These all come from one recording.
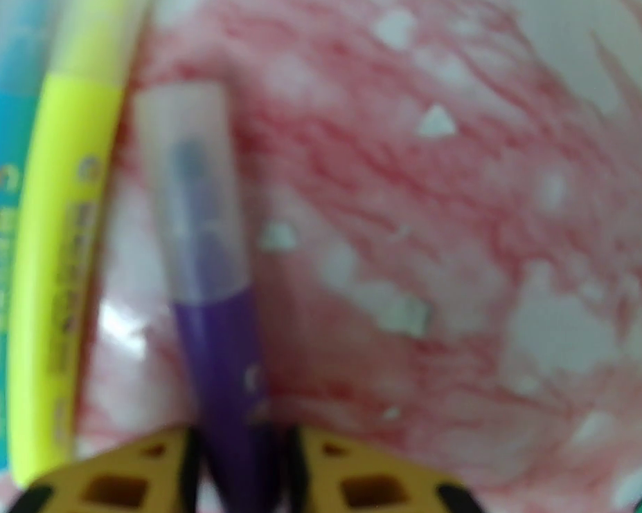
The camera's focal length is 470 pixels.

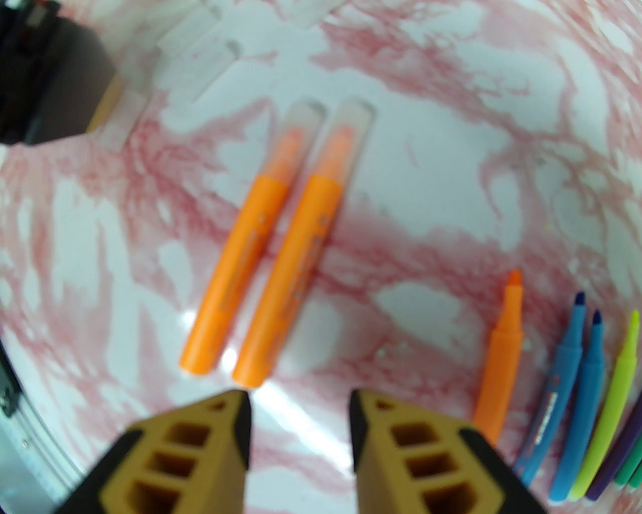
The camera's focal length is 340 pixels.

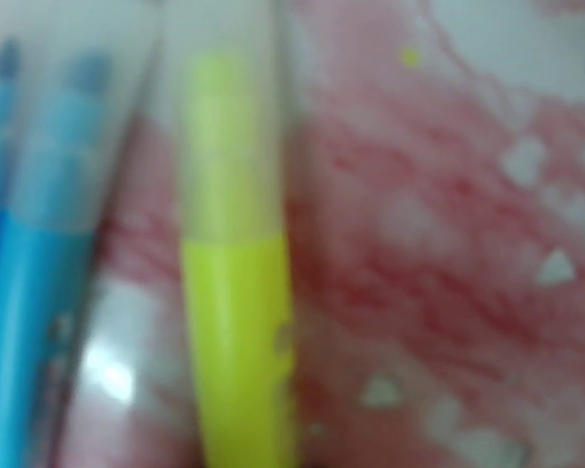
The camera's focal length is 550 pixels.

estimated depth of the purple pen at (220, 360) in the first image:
7.5 centimetres
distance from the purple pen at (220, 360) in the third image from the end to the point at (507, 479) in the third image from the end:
8.5 centimetres
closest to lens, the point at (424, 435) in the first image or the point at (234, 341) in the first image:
the point at (234, 341) in the first image
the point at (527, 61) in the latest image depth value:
8.0 centimetres
